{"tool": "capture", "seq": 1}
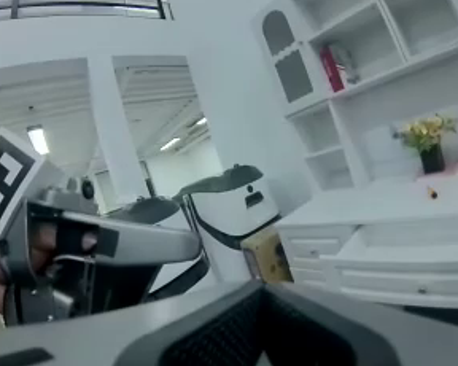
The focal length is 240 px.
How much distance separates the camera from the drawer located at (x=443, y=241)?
about 61 cm
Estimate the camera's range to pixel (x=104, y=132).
about 190 cm
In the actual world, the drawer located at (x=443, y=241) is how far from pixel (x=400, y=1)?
about 105 cm
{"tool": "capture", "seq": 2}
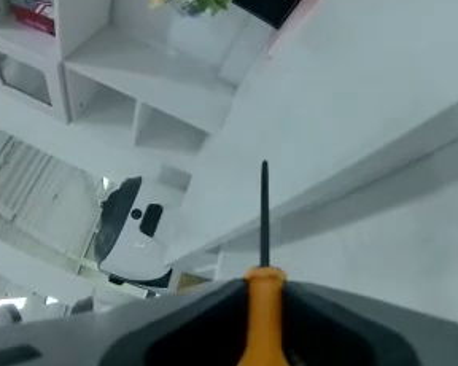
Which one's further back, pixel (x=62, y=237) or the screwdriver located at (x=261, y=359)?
pixel (x=62, y=237)
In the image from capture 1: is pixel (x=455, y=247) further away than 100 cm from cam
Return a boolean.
false
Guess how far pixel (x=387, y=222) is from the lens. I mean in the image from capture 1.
about 70 cm
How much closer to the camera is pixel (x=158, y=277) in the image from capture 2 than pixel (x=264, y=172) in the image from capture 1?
76 cm
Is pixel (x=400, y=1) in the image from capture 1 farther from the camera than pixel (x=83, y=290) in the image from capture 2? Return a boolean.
false
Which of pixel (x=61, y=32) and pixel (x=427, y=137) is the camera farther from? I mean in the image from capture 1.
pixel (x=61, y=32)
